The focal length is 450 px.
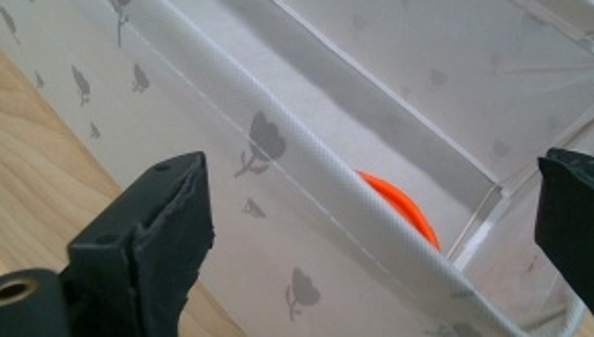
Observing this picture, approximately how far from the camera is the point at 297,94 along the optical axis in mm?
440

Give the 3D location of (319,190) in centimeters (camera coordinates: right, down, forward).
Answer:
(0.9, 0.8, 16.2)

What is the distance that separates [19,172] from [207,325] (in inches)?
6.91

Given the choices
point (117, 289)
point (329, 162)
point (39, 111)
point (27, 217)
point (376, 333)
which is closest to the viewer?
point (117, 289)

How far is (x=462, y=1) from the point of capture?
36.7 centimetres

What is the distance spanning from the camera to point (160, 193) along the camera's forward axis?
80mm

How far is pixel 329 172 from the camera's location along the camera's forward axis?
154 millimetres

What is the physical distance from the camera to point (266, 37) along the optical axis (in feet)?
1.564

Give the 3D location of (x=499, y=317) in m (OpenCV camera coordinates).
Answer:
(0.062, 0.046, 0.133)

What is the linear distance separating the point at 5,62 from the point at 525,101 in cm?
44.7

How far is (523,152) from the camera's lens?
0.395 meters

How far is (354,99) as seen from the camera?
453mm

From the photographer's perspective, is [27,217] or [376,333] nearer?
[376,333]

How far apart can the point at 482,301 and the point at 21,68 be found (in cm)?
38.1

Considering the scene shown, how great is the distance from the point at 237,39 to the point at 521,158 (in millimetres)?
307

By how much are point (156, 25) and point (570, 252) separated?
0.556ft

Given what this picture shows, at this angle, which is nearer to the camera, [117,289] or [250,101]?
[117,289]

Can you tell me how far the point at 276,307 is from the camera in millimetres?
245

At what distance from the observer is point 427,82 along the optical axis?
433 mm

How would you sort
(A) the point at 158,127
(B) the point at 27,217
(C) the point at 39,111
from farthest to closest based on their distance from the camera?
(C) the point at 39,111
(B) the point at 27,217
(A) the point at 158,127

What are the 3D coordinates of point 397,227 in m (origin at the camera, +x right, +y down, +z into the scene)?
(0.033, 0.019, 0.144)

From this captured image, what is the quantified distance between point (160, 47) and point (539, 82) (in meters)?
0.313

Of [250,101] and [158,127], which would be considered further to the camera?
[158,127]
